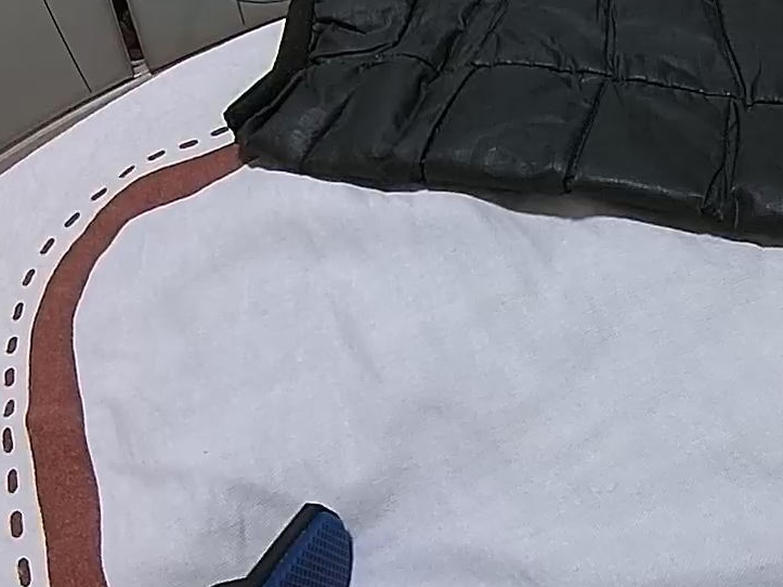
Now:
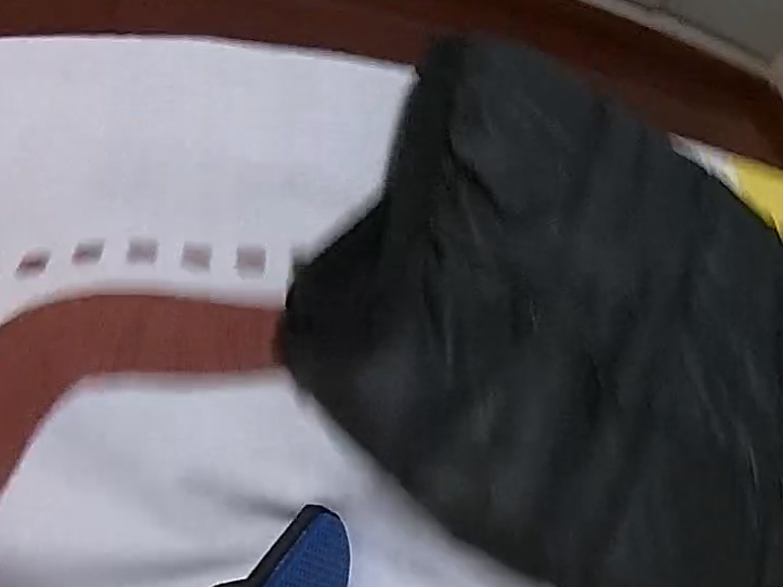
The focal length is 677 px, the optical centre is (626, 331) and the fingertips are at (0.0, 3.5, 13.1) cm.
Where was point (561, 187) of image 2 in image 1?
out of view
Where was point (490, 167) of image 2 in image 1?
[343, 13]
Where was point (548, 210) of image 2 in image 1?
[388, 13]
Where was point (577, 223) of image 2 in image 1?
[423, 10]
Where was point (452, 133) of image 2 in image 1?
[315, 11]
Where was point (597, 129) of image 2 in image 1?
out of view
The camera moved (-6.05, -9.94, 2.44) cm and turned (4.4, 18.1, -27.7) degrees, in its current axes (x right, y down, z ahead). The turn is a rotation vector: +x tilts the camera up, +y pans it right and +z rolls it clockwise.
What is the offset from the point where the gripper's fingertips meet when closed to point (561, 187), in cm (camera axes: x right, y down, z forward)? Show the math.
Same point in image 1: out of view, so can't triangulate
Estimated depth ≈ 15.3 cm
Right of the camera = (x - centre x) * depth / focal length = (561 - 626) * 15.3 / 677 = -1.5 cm
Down from the camera = (y - centre y) * depth / focal length = (187 - 331) * 15.3 / 677 = -3.3 cm
Offset = (right, down, depth) - fingertips = (-1.5, -3.3, 15.3) - (0.0, 3.5, 13.1) = (-1.5, -6.8, 2.2) cm
Would the fingertips close on that exact spot? no
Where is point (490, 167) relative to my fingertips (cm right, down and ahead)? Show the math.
Same point in image 1: (343, 13)
Lens distortion: too large to triangulate
Estimated depth ≈ 14.3 cm
Right of the camera ≈ -3.0 cm
Down from the camera ≈ -3.6 cm
Offset = (right, down, depth) - fingertips = (-3.0, -3.6, 14.3) - (0.0, 3.5, 13.1) = (-3.0, -7.1, 1.2) cm
Would the fingertips close on that exact spot? no
